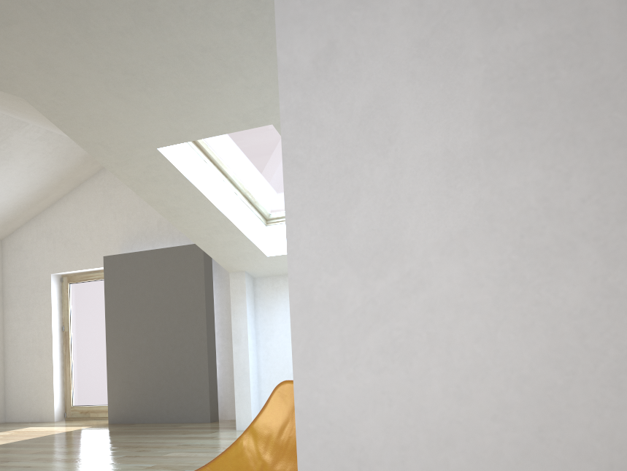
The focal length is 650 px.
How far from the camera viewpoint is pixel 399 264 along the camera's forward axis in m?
0.70

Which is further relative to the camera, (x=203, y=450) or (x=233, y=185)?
(x=233, y=185)

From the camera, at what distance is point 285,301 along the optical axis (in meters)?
7.03

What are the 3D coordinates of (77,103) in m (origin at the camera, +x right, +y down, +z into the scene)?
(-1.72, -0.95, 4.96)

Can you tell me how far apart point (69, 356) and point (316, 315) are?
9712mm

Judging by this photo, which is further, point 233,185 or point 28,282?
point 28,282

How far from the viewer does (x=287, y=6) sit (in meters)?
0.80

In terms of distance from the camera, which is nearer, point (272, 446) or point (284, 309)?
point (272, 446)

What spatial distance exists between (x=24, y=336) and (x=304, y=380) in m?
10.1

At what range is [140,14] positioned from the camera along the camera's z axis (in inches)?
163

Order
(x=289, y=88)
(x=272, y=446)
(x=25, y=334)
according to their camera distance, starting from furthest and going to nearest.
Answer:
(x=25, y=334) > (x=272, y=446) > (x=289, y=88)

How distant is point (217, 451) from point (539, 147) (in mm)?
5224

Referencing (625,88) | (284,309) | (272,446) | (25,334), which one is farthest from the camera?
(25,334)

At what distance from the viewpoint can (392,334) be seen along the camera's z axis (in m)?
0.69

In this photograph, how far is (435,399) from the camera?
659 millimetres

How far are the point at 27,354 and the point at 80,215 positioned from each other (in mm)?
2236

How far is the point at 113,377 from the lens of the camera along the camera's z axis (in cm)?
857

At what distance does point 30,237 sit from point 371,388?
10222 millimetres

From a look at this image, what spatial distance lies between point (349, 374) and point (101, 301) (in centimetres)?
937

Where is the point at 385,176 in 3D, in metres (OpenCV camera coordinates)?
(0.08, -0.06, 0.72)

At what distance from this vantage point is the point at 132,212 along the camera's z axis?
9191 millimetres

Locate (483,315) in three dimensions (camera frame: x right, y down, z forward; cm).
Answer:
(17, 8, 65)

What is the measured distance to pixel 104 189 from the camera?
373 inches
